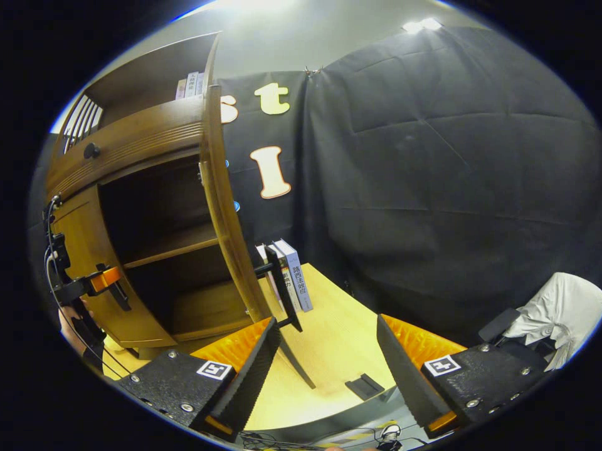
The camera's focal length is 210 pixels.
pixel (x=201, y=309) distance from viewpoint = 55.4 cm
depth at pixel (x=304, y=129) = 95.5 cm
pixel (x=456, y=223) depth estimate = 46.9 cm
estimated depth of pixel (x=233, y=295) = 61.9 cm
